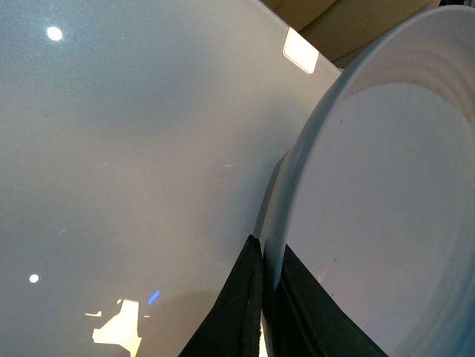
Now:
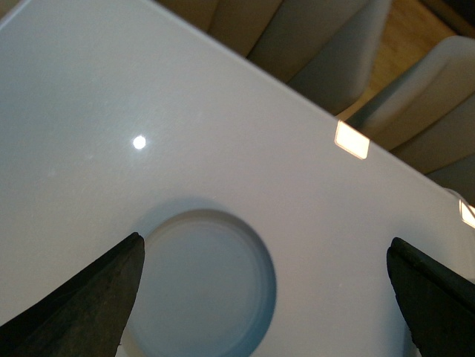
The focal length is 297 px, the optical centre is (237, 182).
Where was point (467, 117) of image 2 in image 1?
out of view
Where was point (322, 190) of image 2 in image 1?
[178, 44]
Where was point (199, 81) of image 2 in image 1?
out of view
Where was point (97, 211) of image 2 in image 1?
out of view
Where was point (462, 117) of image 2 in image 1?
out of view
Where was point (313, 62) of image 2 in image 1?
out of view
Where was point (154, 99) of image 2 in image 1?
out of view
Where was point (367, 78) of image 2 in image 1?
out of view
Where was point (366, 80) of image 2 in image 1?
out of view
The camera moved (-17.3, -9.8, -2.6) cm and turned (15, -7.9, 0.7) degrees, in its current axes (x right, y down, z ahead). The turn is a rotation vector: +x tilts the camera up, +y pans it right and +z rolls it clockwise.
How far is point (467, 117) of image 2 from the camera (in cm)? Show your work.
Same point in image 1: out of view, so can't triangulate
Depth ≈ 70.9 cm
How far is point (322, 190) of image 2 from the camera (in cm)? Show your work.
Same point in image 1: (178, 44)
Lens distortion: small
Corrected for the turn = (178, 44) rotated by (-15, 7.9, -0.7) degrees = (222, 132)
Parallax in x = 222 - 322 = -100 px
Pixels from centre = 222 - 237 = -15 px
Depth = (focal length × move right - pixels from centre × move ahead) / parallax = (297 × (-17.3) - (-15) × (-2.6)) / (-100) = (-5138.1 - 39) / (-100) = -5177.1 / (-100) = 51.8 cm
